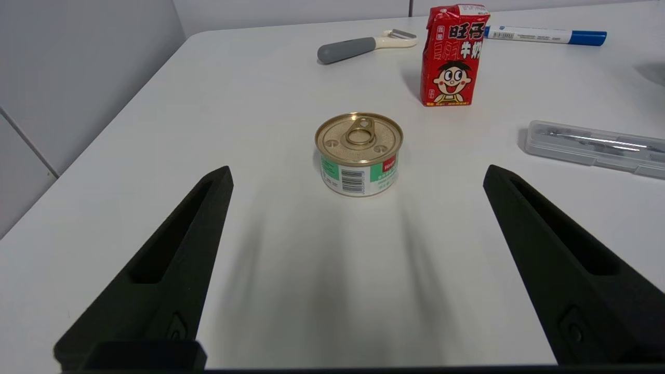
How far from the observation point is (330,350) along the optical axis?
17.7 centimetres

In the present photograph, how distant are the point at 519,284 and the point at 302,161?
0.627 feet

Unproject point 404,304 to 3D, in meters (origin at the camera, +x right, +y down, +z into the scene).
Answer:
(0.038, 0.065, 0.192)

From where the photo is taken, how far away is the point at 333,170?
250mm

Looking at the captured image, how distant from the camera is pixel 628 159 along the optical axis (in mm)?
255

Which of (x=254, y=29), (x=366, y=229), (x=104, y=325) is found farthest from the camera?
(x=254, y=29)

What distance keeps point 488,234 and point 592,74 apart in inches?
11.95

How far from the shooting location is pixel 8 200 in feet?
0.868

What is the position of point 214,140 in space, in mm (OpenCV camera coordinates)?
(-124, -51, 337)

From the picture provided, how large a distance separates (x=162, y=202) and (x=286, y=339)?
163 millimetres

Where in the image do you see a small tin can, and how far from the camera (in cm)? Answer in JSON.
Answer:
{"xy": [359, 154], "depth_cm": 24.0}

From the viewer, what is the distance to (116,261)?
23.0cm

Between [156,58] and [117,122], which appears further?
[156,58]

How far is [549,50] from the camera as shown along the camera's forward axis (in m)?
0.439

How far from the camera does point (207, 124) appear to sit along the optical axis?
0.361 m

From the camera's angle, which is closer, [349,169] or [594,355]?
[594,355]

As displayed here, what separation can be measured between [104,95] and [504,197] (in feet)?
1.476

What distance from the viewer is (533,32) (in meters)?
0.461
